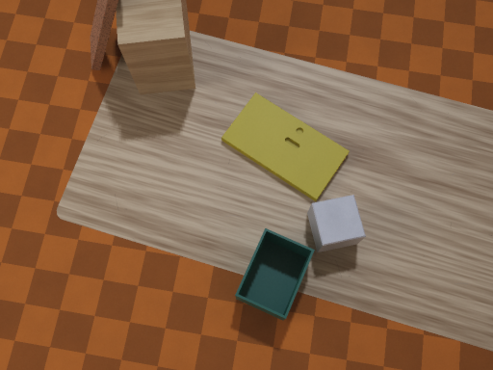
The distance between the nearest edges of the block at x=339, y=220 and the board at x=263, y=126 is 10 millimeters.
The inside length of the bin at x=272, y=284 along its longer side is 67 millimeters.
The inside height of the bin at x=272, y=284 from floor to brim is 42 millimeters.
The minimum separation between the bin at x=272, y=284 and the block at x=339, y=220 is 9 millimeters.
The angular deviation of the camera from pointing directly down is 17°.
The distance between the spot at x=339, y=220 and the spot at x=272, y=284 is 97 millimeters.
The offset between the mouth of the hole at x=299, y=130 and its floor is 3 millimeters.
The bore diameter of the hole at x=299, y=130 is 8 millimeters.
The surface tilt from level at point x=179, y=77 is 90°.
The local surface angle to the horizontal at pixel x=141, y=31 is 0°.
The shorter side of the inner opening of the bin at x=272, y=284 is 48 millimeters.
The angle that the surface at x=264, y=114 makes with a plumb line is 90°.
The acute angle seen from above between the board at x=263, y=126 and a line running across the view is 35°.
